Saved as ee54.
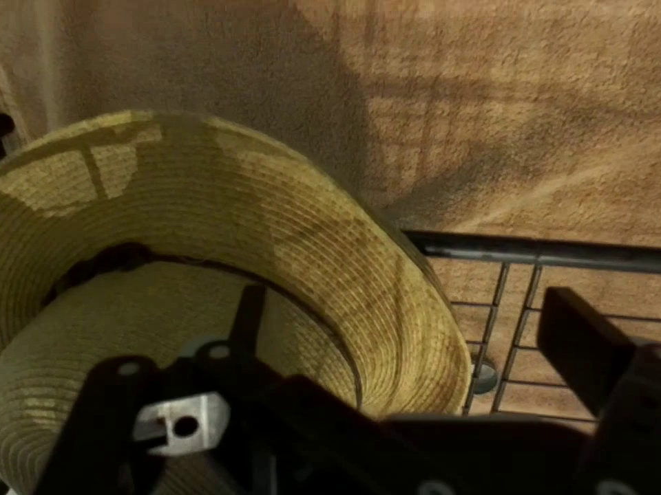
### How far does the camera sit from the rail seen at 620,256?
26.7 centimeters

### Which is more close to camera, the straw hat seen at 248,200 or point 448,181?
the straw hat seen at 248,200

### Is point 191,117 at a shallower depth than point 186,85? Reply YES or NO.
YES

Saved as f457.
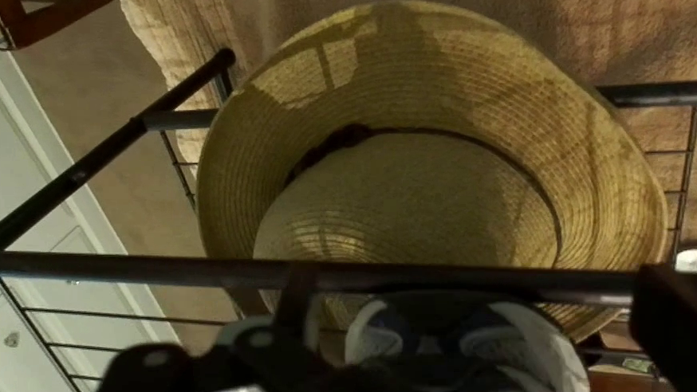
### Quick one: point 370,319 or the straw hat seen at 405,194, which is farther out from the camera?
the straw hat seen at 405,194

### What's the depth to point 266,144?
41.3 centimeters

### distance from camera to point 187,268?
28.1 centimeters

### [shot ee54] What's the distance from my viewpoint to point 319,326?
26.0 centimeters

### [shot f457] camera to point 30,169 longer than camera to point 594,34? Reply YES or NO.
YES

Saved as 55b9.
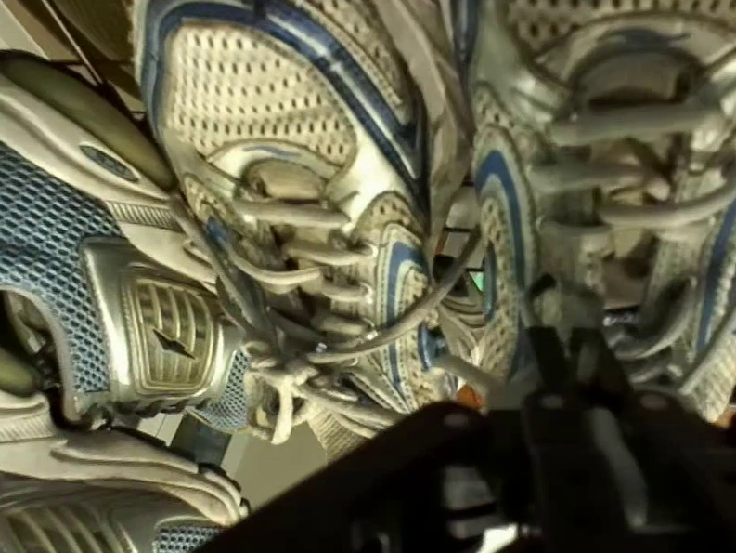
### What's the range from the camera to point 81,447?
29.1 centimeters

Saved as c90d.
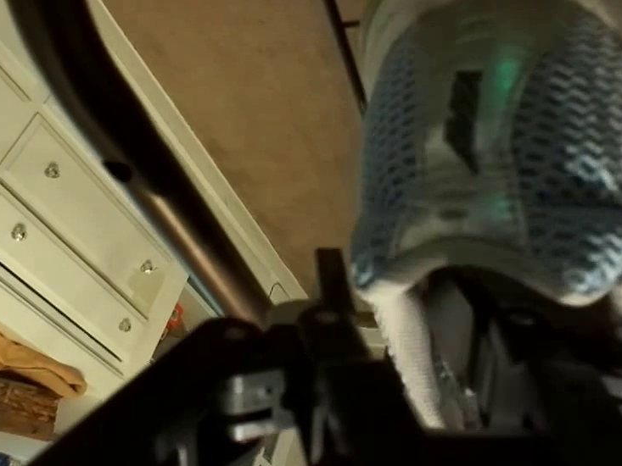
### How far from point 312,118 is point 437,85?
173.9 centimeters

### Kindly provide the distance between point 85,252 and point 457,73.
161.0 centimeters

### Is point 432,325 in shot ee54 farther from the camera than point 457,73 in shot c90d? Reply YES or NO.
YES

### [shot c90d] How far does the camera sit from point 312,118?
185.8 centimeters

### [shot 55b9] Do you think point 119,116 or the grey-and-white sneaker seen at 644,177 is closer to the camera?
the grey-and-white sneaker seen at 644,177

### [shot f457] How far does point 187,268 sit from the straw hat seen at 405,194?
12.2 centimeters

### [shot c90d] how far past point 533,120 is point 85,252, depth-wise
148.6 centimeters

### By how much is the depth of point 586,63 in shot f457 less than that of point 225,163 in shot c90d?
165.7 centimeters

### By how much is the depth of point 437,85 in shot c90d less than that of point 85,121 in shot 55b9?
12.2 centimeters

